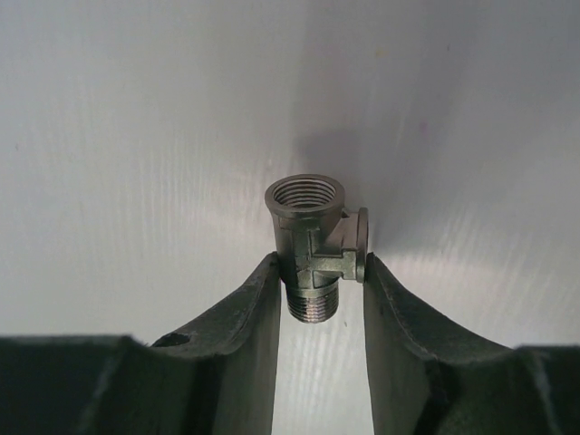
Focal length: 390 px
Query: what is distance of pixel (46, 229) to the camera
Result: 192 millimetres
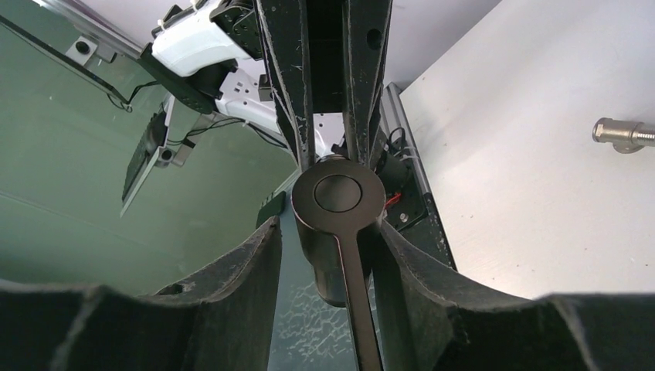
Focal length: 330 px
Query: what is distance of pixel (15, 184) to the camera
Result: 1258 millimetres
